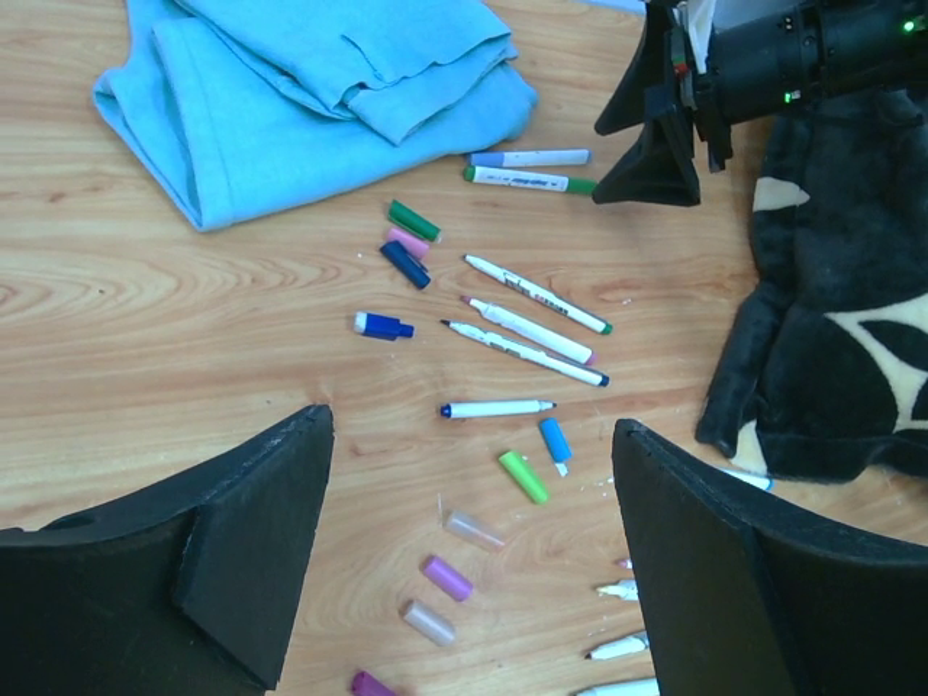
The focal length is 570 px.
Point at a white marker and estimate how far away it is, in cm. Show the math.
Position in the image: (490, 312)
Endpoints: (462, 298), (594, 360)
Size in the image = sqrt((594 - 462)^2 + (360 - 298)^2) = 146 px
Real size: about 11.0 cm
Distance = focal length * real size / size in the image = 570 * 11.0 / 146 = 42.9 cm
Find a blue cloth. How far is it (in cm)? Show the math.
Position in the image: (266, 108)
Endpoints: (102, 115), (529, 115)
Size in the image = 529 - 102 = 427 px
Real size: about 30.9 cm
Distance = focal length * real size / size in the image = 570 * 30.9 / 427 = 41.2 cm
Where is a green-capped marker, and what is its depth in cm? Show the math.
Position in the image: (400, 216)
Endpoints: (388, 207), (439, 239)
Size in the image = sqrt((439 - 388)^2 + (239 - 207)^2) = 60 px
Real size: about 4.3 cm
Distance = focal length * real size / size in the image = 570 * 4.3 / 60 = 40.9 cm
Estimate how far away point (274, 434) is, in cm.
12.0
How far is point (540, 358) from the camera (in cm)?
41.6
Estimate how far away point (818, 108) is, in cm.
55.0
